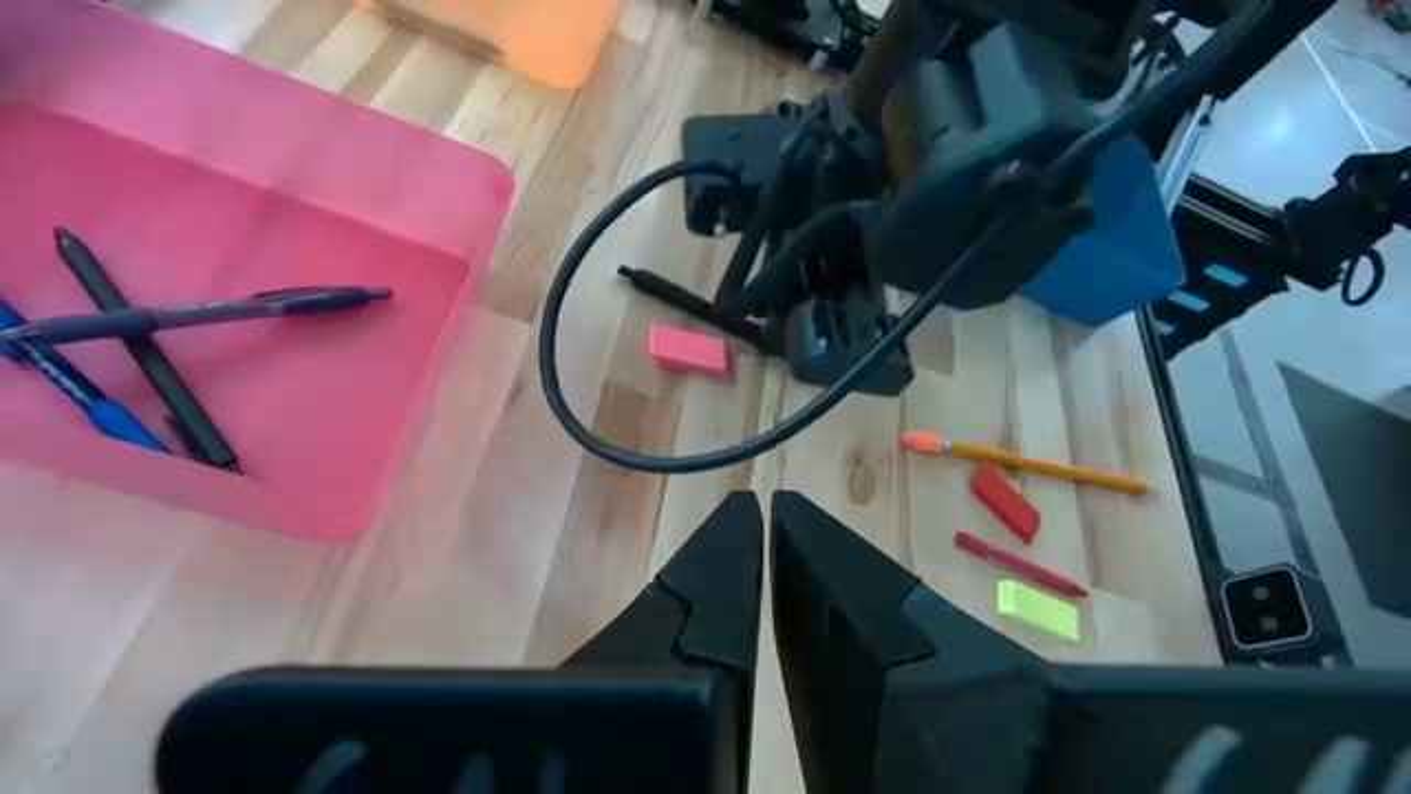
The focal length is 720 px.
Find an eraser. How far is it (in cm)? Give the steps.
Position in the image: (688, 349)
Endpoints: (649, 343), (727, 356)
Apparent span = √((727 - 649)² + (356 - 343)²) = 79 px
Real span ≈ 4.5 cm
Depth = focal length × real span / apparent span = 720 × 4.5 / 79 = 41.0 cm
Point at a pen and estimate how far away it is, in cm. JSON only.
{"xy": [660, 287], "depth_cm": 41.9}
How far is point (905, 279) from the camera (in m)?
0.26
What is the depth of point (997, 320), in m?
0.53
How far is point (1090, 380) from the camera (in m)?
0.53
